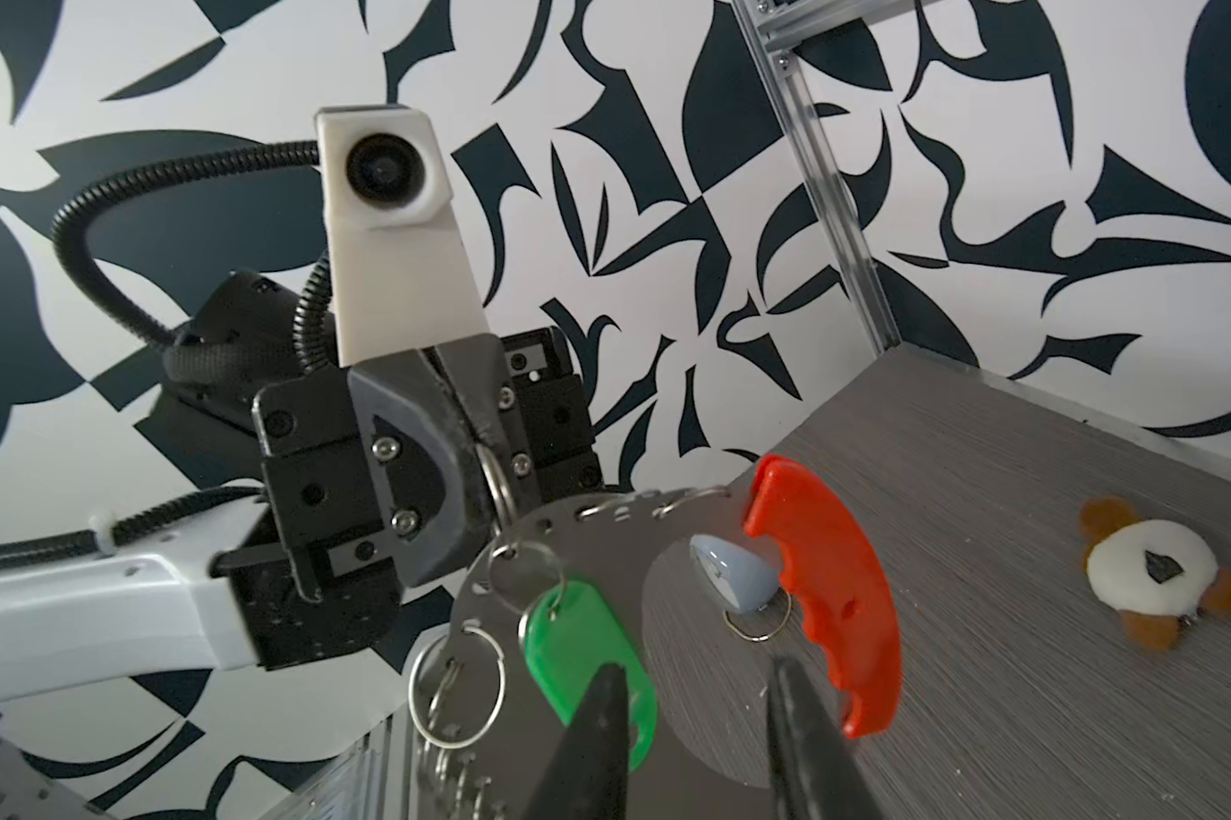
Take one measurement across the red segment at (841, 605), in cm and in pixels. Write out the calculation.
Real size ≈ 6.3 cm
Edge pixels: (767, 455), (895, 713)
Size in the image = √((895 − 767)² + (713 − 455)²) = 288 px
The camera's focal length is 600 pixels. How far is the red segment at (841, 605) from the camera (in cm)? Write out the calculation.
Distance = focal length × real size / size in the image = 600 × 6.3 / 288 = 13.1 cm
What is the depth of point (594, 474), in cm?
22.3
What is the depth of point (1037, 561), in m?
0.481
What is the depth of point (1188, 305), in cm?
45.8
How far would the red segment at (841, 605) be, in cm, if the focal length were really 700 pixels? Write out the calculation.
Distance = focal length × real size / size in the image = 700 × 6.3 / 288 = 15.3 cm
